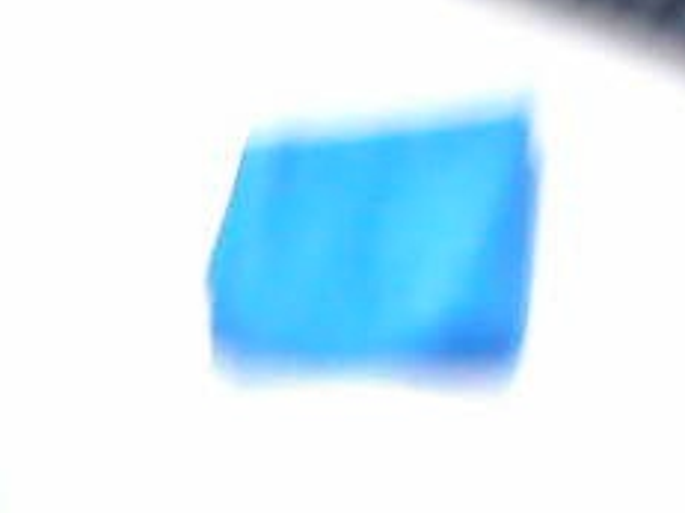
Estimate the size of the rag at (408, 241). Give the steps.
True size ≈ 14.7 cm
Opposite edges: (217, 241), (532, 241)
Size in pixels = 532 − 217 = 315 px
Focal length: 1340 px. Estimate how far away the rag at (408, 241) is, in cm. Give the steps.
Depth = focal length × true size / size in pixels = 1340 × 14.7 / 315 = 62.5 cm
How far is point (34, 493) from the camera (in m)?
0.536
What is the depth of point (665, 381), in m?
0.542
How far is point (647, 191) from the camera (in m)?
0.623
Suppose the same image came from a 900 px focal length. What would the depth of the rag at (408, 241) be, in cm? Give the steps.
Depth = focal length × true size / size in pixels = 900 × 14.7 / 315 = 42.0 cm
